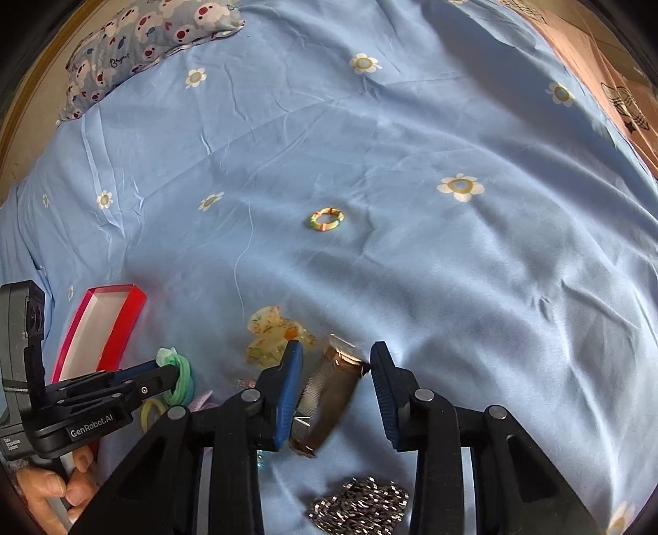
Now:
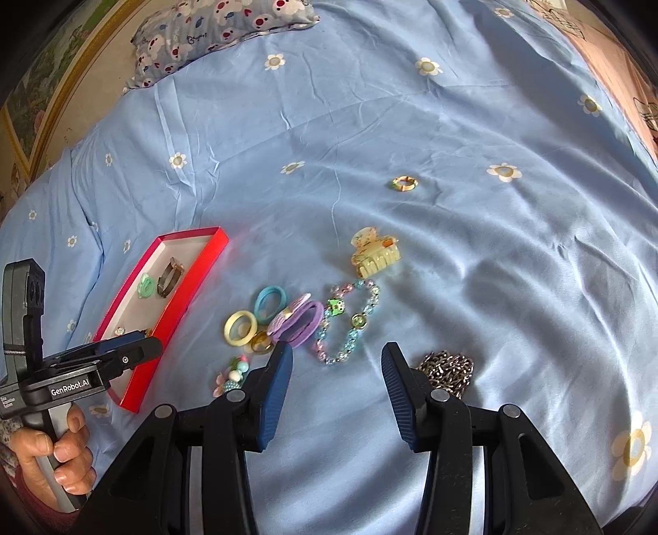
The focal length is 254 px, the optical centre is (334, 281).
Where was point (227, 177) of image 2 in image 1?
[152, 215]
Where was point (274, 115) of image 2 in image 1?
[194, 140]
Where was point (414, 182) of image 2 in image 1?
[339, 216]
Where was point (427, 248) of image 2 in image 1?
[349, 326]
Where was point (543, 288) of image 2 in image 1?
[517, 378]
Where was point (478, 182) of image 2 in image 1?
[425, 207]
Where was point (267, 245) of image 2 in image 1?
[176, 312]
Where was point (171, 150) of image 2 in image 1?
[98, 188]
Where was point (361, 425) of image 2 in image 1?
out of view
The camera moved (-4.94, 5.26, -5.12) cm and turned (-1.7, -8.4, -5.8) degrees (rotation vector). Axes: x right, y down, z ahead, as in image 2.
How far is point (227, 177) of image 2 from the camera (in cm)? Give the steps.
Same point in image 1: (152, 215)
Lens distortion: too large to triangulate
Depth by eye ≈ 48.2 cm
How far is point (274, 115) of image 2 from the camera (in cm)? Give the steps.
Same point in image 1: (194, 140)
Lens distortion: too large to triangulate
Depth by eye ≈ 43.6 cm
